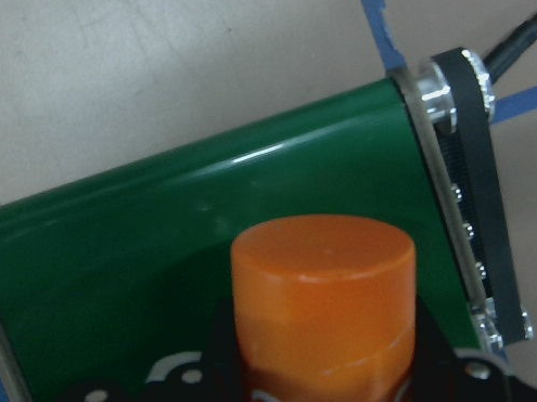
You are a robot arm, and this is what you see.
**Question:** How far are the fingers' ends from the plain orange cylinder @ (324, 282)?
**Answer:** 0.060 metres.

